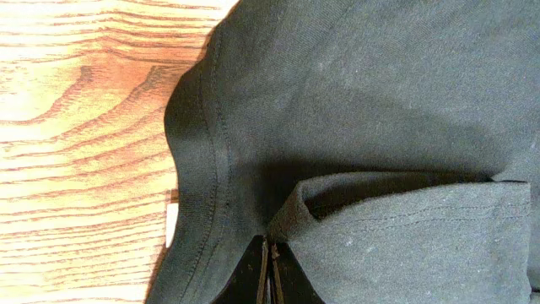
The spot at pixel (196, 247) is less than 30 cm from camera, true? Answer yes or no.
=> yes
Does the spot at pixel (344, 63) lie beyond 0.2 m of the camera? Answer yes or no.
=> no
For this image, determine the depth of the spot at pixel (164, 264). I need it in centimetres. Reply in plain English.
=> Looking through the camera, the spot at pixel (164, 264) is about 15.4 cm away.
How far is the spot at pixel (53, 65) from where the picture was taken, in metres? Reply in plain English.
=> In camera coordinates, the spot at pixel (53, 65) has a depth of 0.120 m.
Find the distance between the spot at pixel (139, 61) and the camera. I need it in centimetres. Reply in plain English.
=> The spot at pixel (139, 61) appears at a camera distance of 12.4 cm.
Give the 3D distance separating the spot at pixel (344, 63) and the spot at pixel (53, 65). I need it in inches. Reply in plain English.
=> The segment joining the spot at pixel (344, 63) and the spot at pixel (53, 65) has a length of 5.4 in.
